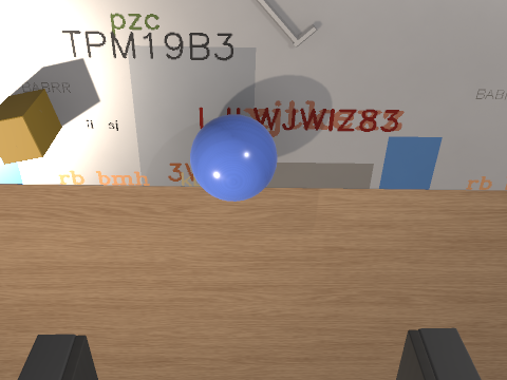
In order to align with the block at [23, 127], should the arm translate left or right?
The answer is left.
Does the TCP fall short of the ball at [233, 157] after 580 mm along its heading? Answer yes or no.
No.
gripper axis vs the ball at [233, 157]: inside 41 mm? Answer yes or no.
No.
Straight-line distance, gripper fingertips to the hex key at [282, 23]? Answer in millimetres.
299 mm in a straight line.
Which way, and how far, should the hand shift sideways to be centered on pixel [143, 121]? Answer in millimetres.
Close to 80 mm to the left.
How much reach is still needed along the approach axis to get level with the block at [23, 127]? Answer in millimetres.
About 253 mm, forward only.
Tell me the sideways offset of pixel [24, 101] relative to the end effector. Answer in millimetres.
It's 162 mm to the left.
